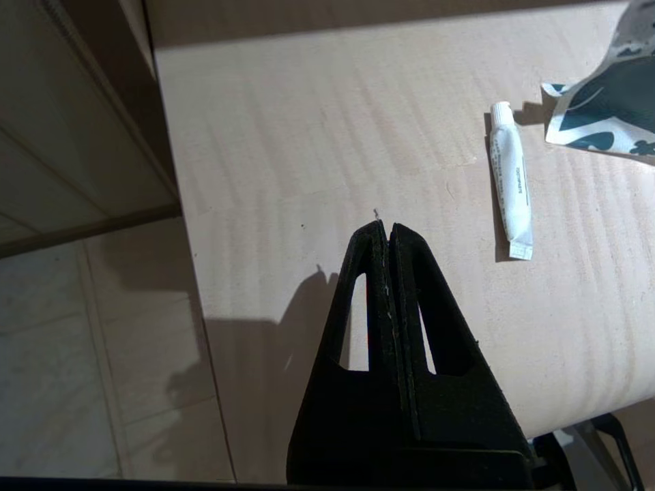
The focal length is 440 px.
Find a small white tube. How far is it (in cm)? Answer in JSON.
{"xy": [510, 184], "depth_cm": 20.1}
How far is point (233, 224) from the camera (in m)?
0.18
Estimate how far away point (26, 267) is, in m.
0.90
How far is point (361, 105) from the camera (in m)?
0.20
